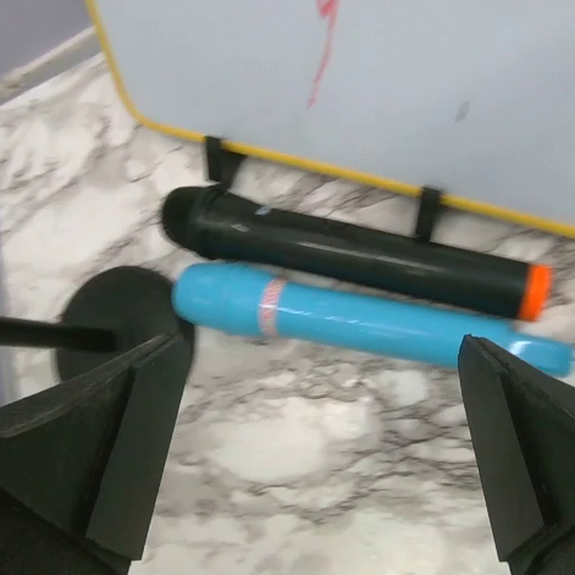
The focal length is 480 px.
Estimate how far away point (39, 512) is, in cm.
7.8
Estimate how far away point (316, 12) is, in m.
0.24
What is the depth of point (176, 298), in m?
0.30
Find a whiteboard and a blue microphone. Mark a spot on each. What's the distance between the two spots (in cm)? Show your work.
Whiteboard: pixel (554, 108), depth ≈ 21.8 cm
Blue microphone: pixel (237, 299), depth ≈ 28.6 cm
Difference in the image plane ≈ 18.4 cm
Depth difference = 28.6 − 21.8 = 6.8 cm
Distance = √(difference in the image plane² + depth difference²) = √(18.4² + 6.8²) = 19.6 cm
